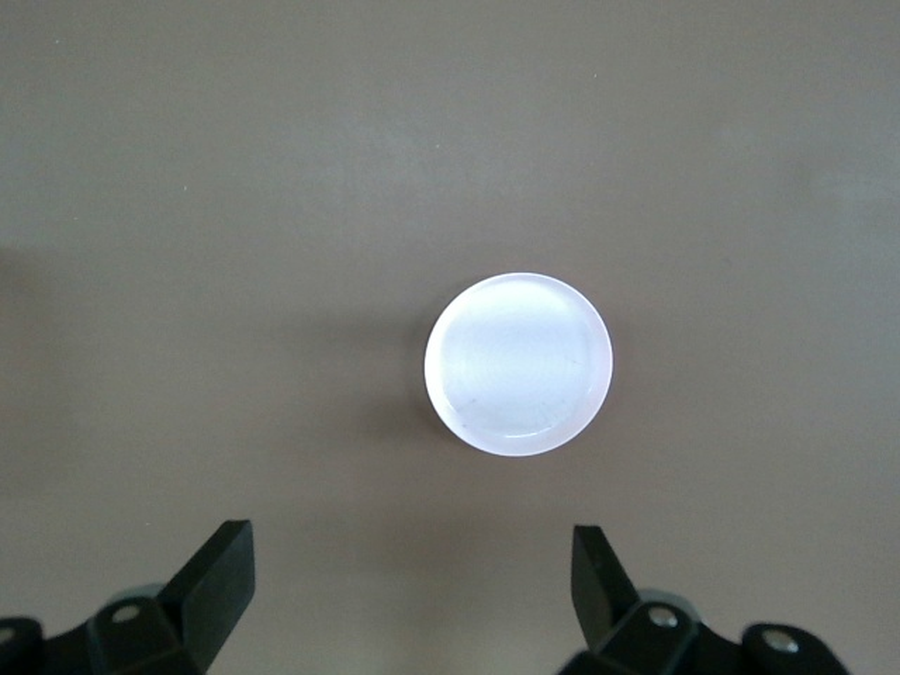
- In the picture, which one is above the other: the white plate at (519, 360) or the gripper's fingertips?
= the white plate at (519, 360)
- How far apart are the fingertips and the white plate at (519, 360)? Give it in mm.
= 397
